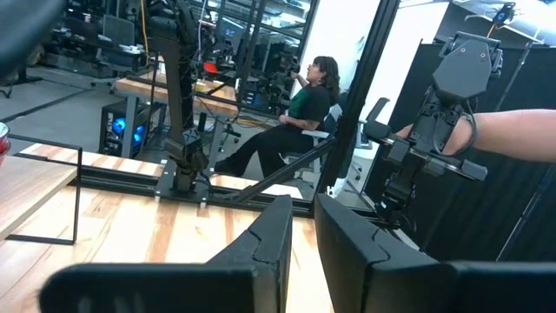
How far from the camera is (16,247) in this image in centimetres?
44.4

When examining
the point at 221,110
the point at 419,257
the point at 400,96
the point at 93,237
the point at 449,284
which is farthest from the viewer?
the point at 400,96

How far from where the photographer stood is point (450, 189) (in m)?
2.268

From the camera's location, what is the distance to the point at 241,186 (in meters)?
0.851

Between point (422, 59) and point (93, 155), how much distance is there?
2938mm

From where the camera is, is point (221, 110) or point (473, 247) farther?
point (473, 247)

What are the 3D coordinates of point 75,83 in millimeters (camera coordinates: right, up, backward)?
(-3055, 1127, -4151)

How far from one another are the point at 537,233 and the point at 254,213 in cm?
192.5

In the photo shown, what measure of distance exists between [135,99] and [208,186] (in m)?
1.454

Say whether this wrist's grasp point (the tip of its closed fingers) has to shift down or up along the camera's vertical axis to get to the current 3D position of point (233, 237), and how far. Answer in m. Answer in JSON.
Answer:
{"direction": "down", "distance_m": 0.152}

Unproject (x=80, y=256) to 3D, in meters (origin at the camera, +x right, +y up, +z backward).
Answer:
(-0.329, -0.161, -0.459)

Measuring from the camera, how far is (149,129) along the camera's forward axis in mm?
2640

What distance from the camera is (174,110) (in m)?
0.591

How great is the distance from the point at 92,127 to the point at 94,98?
1195 mm

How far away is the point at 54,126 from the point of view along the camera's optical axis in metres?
2.735

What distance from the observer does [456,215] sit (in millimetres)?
2186

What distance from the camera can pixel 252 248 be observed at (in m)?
0.064

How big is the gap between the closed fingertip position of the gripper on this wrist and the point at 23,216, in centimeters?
36.6

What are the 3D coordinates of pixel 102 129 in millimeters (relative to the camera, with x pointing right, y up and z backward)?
(-1548, 266, -2440)

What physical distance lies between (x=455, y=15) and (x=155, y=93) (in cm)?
371.9

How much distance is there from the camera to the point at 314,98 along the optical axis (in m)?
2.143

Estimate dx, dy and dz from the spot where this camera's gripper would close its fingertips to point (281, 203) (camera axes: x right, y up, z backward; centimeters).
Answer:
(-1.0, 0.4, 1.4)

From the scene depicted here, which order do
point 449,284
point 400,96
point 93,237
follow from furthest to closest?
point 400,96 → point 93,237 → point 449,284

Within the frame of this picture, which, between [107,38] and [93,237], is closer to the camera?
[93,237]

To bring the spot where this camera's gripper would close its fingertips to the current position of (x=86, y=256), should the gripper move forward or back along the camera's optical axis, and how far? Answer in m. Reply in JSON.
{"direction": "forward", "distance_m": 0.355}

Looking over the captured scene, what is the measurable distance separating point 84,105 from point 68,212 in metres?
3.681

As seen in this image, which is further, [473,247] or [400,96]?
[400,96]
